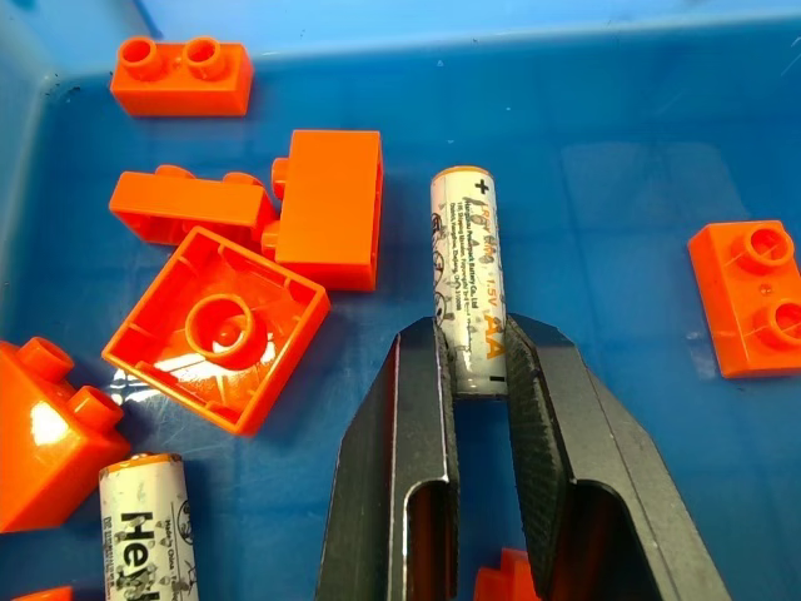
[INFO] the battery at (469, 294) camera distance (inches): 4
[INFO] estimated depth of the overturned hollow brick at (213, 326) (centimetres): 10
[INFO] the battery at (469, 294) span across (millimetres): 14
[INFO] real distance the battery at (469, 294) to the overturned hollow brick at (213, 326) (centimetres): 5
